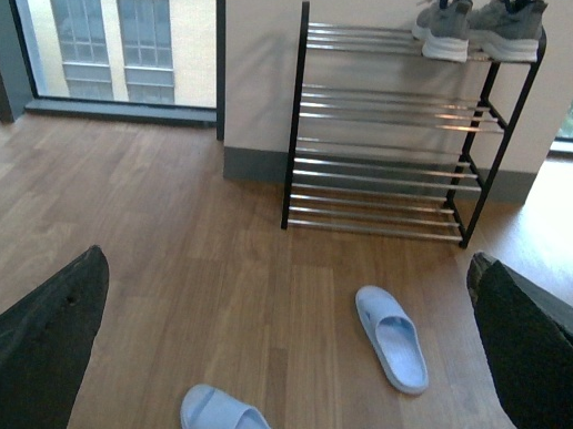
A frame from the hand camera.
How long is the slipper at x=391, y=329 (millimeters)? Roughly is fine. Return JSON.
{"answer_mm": 221}

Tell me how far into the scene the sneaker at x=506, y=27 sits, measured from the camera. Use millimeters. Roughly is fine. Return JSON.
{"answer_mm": 792}

